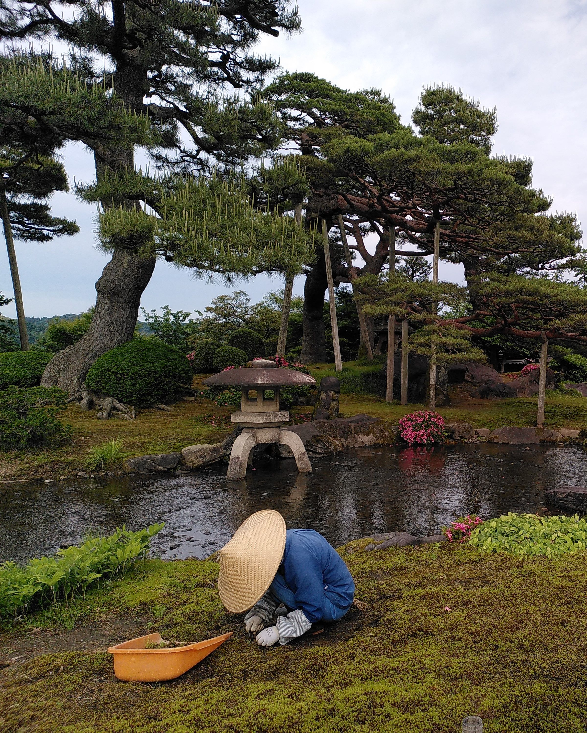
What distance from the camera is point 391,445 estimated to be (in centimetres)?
1331

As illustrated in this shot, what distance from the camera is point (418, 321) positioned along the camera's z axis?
17.8m

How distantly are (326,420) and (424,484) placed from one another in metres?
4.27

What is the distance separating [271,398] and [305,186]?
603 centimetres

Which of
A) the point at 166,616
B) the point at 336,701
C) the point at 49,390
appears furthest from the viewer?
the point at 49,390

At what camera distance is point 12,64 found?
1152cm

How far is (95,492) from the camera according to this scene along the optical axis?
29.3 feet

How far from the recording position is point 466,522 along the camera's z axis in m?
5.76

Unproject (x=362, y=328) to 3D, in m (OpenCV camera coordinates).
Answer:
(2.93, -1.60, 21.81)

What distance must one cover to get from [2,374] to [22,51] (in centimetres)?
890

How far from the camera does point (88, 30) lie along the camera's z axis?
14.1 metres

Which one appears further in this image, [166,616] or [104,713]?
[166,616]

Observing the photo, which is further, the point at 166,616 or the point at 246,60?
the point at 246,60

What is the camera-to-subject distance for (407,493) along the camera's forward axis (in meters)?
8.80

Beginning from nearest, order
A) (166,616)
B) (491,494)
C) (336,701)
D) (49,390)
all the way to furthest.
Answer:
(336,701) → (166,616) → (491,494) → (49,390)

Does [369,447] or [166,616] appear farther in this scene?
[369,447]

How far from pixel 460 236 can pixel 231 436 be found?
435 inches

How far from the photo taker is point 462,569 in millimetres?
4500

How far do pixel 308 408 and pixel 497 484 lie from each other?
23.4 ft

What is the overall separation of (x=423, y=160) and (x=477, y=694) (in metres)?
12.8

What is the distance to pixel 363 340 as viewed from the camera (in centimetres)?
2198

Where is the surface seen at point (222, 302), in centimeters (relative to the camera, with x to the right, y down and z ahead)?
(-358, -323, 2603)

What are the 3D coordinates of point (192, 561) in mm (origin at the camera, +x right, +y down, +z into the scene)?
(-1085, 2089, 5516)
